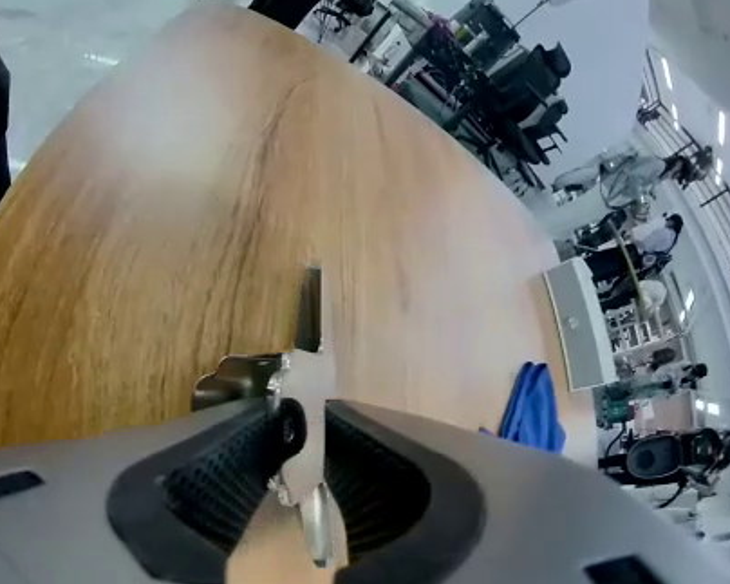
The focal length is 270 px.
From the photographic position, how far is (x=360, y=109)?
1.015 ft

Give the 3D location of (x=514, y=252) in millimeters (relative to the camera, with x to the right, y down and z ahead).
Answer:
(262, -66, 464)

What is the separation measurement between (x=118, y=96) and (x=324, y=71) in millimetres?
267

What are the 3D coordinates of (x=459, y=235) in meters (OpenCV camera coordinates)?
(0.120, -0.069, 0.341)

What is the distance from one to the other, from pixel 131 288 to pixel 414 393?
0.654 feet

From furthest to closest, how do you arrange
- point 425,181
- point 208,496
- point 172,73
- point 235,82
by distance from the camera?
point 425,181 → point 235,82 → point 172,73 → point 208,496

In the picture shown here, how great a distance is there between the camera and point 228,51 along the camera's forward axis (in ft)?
0.659

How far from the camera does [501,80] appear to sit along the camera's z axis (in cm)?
160.9

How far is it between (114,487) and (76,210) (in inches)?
5.62

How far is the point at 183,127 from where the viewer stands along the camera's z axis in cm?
14.7

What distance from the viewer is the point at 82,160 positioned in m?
0.096

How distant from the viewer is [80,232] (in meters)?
0.091

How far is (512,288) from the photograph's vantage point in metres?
0.398

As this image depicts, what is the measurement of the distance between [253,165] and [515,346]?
14.27 inches

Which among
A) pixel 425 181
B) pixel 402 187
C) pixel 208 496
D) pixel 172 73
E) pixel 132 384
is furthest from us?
pixel 425 181

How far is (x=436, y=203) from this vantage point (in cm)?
33.3

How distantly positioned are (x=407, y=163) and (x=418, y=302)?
18.8 centimetres

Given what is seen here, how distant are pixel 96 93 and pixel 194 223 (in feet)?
0.451

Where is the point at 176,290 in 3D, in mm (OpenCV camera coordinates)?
(-97, 0, 119)

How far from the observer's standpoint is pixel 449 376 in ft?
0.781

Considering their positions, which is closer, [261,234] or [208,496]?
[208,496]

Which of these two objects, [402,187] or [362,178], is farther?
[402,187]
